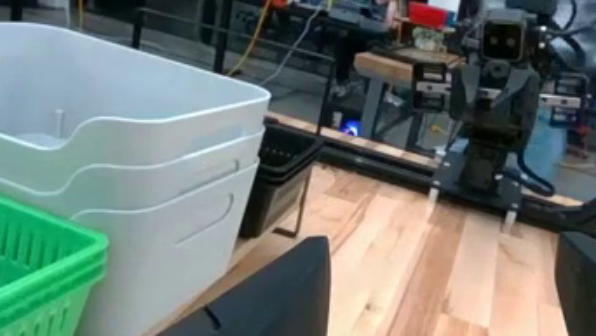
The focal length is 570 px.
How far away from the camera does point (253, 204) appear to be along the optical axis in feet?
1.561

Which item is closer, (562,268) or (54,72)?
(562,268)

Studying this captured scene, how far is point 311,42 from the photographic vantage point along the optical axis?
3.456 meters

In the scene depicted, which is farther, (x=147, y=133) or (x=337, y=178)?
(x=337, y=178)

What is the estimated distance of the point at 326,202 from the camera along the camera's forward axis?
0.675 meters

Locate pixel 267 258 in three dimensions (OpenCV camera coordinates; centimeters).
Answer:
(-2.5, 8.2, 52.3)

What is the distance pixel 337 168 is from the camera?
80.3cm

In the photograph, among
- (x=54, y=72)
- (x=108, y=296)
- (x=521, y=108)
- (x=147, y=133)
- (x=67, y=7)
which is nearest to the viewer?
(x=147, y=133)

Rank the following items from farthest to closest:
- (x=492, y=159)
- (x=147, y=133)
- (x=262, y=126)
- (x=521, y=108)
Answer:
1. (x=492, y=159)
2. (x=521, y=108)
3. (x=262, y=126)
4. (x=147, y=133)

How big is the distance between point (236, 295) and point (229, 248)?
347 mm

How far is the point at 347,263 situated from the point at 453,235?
16.8 centimetres

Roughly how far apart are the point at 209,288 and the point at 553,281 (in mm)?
357

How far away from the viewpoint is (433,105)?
0.619 metres

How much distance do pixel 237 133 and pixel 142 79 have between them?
0.361 feet

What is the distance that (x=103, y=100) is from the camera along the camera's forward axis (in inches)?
17.95

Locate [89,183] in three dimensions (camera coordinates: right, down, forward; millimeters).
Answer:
(-104, 8, 308)

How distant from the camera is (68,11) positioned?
3779mm

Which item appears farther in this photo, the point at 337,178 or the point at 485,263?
the point at 337,178

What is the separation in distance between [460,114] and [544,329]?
0.737ft

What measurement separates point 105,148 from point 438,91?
40.3 centimetres

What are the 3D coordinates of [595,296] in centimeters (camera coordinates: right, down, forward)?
(4.7, 2.1, 8.3)

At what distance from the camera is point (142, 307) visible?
0.356 m

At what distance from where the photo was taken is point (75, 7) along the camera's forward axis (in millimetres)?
3811
